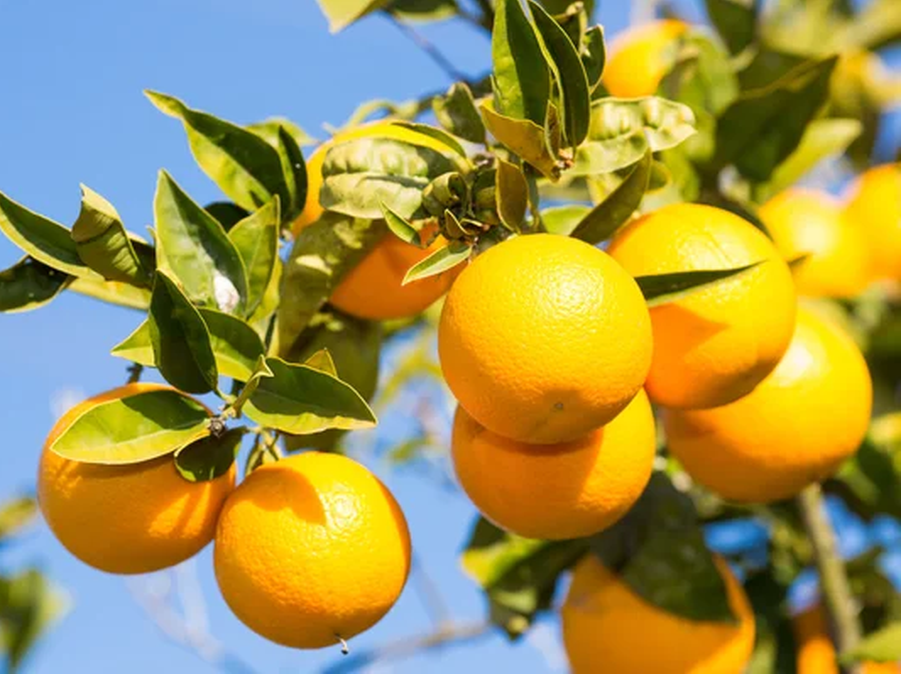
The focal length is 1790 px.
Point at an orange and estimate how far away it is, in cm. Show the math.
Location: (545, 338)
Edges: (440, 348), (649, 330)
Apparent span = √((649 - 440)² + (348 - 330)²) = 210 px
Actual span ≈ 7.5 cm
Distance from the camera = focal length × actual span / apparent span = 1790 × 7.5 / 210 = 63.9 cm
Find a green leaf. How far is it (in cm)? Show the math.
Location: (134, 428)
Edges: (53, 446), (207, 413)
Apparent span = √((207 - 53)² + (446 - 413)²) = 157 px
Actual span ≈ 6.0 cm
Distance from the camera = focal length × actual span / apparent span = 1790 × 6.0 / 157 = 68.4 cm
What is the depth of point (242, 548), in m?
0.678
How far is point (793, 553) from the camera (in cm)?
98.9
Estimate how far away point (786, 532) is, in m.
0.993
